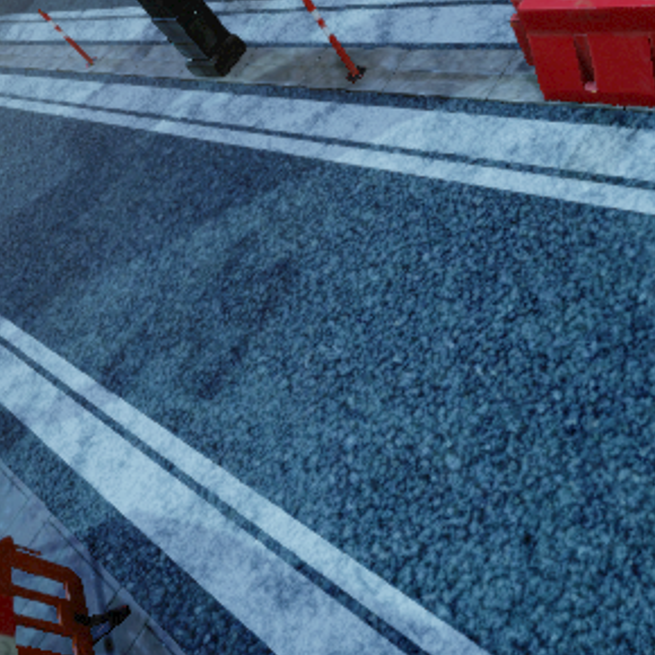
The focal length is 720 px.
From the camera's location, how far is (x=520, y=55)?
5.99m

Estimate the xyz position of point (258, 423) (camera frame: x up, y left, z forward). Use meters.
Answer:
(-0.72, 0.49, 5.48)

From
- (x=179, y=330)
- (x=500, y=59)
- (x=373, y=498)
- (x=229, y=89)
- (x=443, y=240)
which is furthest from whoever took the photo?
(x=229, y=89)

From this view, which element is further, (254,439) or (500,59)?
(500,59)

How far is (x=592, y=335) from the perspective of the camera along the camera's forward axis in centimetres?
427

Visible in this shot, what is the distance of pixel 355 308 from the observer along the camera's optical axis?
18.2 feet

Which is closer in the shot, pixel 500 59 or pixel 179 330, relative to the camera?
pixel 500 59

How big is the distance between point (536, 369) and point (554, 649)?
1617 millimetres

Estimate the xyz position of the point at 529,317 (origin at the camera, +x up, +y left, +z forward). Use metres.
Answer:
(0.06, -1.33, 4.60)

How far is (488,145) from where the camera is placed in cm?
566

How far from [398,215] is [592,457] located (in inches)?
106

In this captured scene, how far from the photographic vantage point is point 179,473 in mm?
5681

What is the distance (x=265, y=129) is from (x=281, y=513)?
4.34m

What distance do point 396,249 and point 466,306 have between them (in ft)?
3.05

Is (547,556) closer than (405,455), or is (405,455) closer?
(547,556)

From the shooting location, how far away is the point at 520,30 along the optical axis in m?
5.36

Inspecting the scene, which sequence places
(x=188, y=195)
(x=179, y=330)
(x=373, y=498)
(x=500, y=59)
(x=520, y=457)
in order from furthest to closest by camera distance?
(x=188, y=195) > (x=179, y=330) > (x=500, y=59) > (x=373, y=498) > (x=520, y=457)

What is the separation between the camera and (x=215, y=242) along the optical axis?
23.2ft

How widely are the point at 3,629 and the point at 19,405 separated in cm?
334

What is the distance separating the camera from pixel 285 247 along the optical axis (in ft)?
21.1

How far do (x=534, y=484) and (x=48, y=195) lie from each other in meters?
7.95

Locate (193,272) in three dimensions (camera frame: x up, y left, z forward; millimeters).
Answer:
(520, 1236, 7030)

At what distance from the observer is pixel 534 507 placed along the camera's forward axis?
392 centimetres
